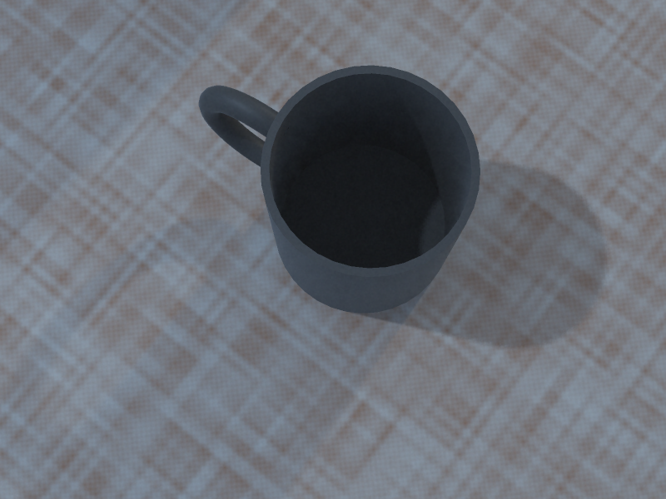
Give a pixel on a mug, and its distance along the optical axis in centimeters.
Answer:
(358,180), 42.7 centimeters

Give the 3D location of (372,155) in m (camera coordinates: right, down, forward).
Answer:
(0.017, -0.040, 0.429)

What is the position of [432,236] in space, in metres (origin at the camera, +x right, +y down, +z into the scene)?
(0.042, -0.005, 0.422)

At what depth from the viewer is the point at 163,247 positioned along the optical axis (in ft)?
1.395

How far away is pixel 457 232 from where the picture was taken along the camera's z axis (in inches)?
13.32

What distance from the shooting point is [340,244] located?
422 mm

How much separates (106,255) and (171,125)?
63 mm

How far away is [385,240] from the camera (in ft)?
1.384

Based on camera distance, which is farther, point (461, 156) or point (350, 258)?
point (350, 258)

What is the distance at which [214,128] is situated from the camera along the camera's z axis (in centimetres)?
39.6

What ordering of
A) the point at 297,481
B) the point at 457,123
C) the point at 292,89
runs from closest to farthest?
the point at 457,123 < the point at 297,481 < the point at 292,89

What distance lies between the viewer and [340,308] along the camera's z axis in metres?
0.417

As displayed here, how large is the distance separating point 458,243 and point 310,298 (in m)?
0.067

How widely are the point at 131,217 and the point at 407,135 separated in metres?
0.122

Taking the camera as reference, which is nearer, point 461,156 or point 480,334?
point 461,156

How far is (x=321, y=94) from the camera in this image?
35.8 centimetres

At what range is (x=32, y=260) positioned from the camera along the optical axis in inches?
16.70

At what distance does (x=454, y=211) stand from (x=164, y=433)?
148 millimetres
